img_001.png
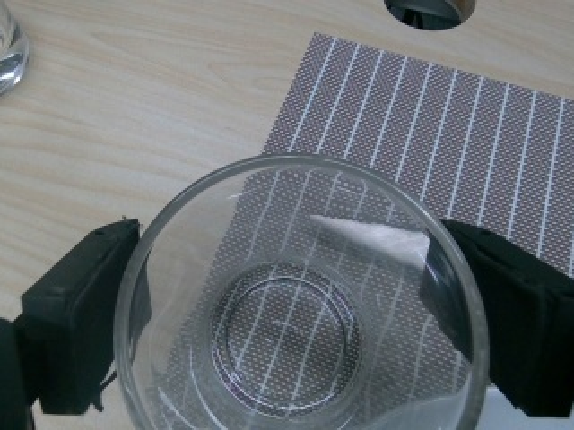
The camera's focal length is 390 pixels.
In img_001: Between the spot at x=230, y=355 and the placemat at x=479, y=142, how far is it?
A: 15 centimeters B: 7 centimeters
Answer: A
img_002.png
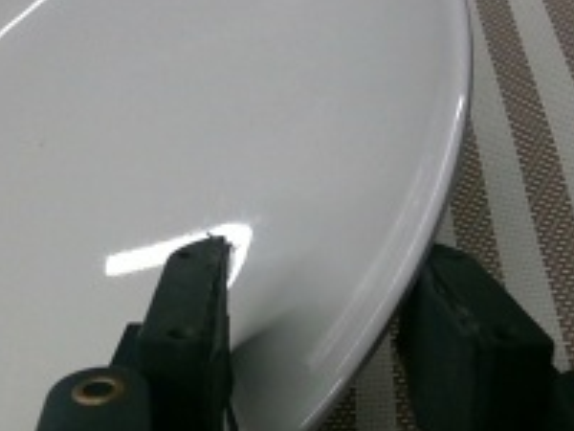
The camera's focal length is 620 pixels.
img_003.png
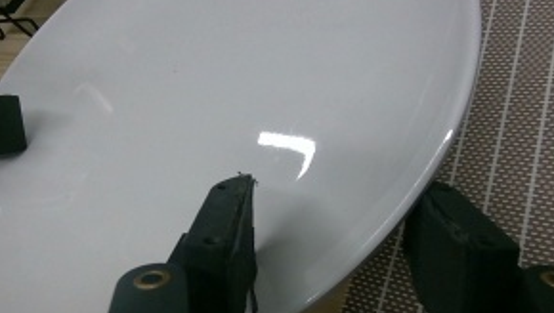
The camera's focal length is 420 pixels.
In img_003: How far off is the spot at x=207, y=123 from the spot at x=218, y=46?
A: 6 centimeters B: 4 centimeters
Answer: B
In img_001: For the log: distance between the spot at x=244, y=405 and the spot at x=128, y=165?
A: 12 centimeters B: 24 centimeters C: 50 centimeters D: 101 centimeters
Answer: A
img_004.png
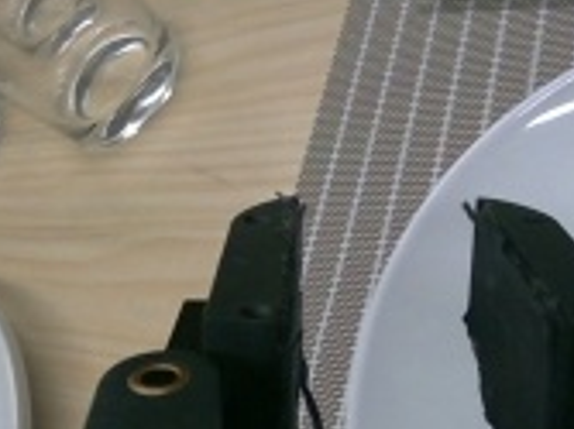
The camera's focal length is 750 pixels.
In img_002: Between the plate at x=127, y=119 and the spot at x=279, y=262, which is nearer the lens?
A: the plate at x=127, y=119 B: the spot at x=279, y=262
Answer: B
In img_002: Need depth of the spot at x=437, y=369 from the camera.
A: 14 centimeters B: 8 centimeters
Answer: B
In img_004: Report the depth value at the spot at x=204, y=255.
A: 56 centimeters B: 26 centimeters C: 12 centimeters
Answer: B
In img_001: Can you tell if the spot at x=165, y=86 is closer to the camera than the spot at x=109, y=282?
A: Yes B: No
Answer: B
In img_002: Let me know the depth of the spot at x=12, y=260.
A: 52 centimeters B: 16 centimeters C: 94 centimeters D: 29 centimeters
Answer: B
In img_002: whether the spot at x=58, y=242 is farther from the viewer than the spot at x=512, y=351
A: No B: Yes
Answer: B
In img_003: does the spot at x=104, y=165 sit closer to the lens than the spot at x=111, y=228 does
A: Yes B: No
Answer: B
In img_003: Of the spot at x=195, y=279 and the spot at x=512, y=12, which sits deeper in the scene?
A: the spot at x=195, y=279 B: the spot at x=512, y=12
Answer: B
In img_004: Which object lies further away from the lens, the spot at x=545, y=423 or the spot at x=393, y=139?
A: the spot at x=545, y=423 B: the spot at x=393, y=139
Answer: B
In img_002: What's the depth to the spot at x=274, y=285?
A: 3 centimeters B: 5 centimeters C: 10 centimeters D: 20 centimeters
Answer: C
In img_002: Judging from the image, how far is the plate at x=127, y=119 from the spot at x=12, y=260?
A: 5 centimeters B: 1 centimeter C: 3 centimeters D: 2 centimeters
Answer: A
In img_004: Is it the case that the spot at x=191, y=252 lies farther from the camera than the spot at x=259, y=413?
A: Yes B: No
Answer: A
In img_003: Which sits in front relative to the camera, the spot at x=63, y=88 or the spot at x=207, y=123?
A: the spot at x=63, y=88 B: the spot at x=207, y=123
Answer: B
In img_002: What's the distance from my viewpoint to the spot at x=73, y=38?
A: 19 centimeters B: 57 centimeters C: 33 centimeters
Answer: A
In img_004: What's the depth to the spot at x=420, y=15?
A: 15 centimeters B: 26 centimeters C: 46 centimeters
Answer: B
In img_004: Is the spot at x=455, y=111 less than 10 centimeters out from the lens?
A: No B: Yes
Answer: A
